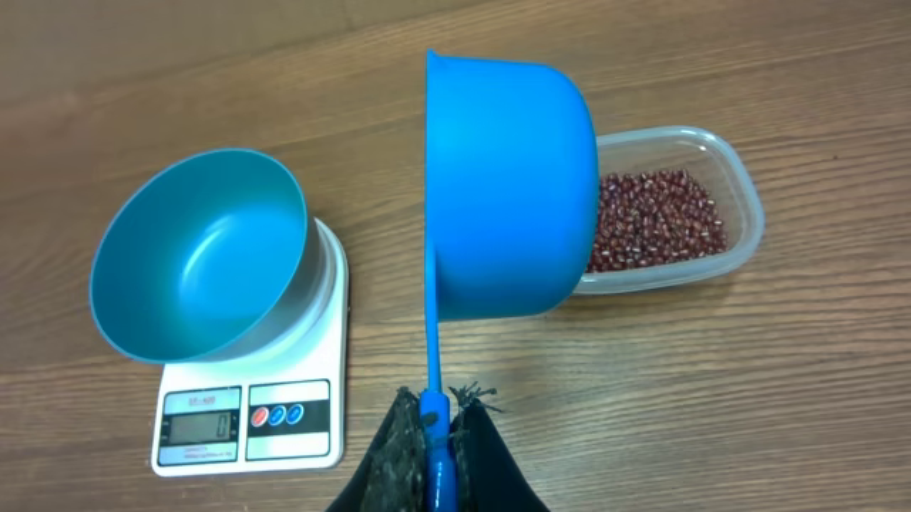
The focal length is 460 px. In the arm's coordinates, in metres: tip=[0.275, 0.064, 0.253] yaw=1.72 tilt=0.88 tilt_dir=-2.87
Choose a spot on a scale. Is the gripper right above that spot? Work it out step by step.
Scale: at (251, 407)
Where the gripper would land: (506, 456)
Error right in the image ≈ -0.195 m
Error up in the image ≈ 0.034 m
Image right, in the arm's axes = (cos(yaw), sin(yaw)) = (cos(1.72), sin(1.72)) = (-0.149, 0.989)
Image up, in the arm's axes = (-sin(yaw), cos(yaw)) = (-0.989, -0.149)
Move = error right * image right + error up * image up = -0.195 * (-0.149, 0.989) + 0.034 * (-0.989, -0.149) = (-0.005, -0.198) m
New position = tip + move = (0.275, 0.064) + (-0.005, -0.198) = (0.270, -0.134) m
Distance to move = sqrt((-0.005)^2 + (-0.198)^2) = 0.198 m
Lined up (within 0.02 m)? 0.198 >= 0.02, so no
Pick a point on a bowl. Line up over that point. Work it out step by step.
Bowl: at (649, 150)
Where the gripper would land: (506, 456)
Error right in the image ≈ 0.121 m
Error up in the image ≈ 0.212 m
Image right, in the arm's axes = (cos(yaw), sin(yaw)) = (cos(1.72), sin(1.72)) = (-0.149, 0.989)
Image up, in the arm's axes = (-sin(yaw), cos(yaw)) = (-0.989, -0.149)
Move = error right * image right + error up * image up = 0.121 * (-0.149, 0.989) + 0.212 * (-0.989, -0.149) = (-0.228, 0.088) m
New position = tip + move = (0.275, 0.064) + (-0.228, 0.088) = (0.047, 0.152) m
Distance to move = sqrt((-0.228)^2 + 0.088^2) = 0.244 m
Lined up to begin with (within 0.02 m)? 0.244 >= 0.02, so no
